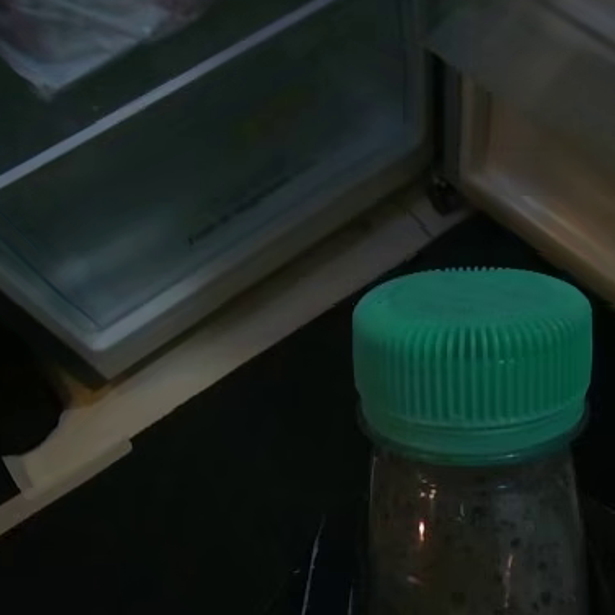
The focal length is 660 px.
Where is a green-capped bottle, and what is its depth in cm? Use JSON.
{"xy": [472, 529], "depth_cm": 7.5}
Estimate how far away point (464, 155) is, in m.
0.76
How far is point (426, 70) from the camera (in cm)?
71.4
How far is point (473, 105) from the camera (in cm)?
68.4
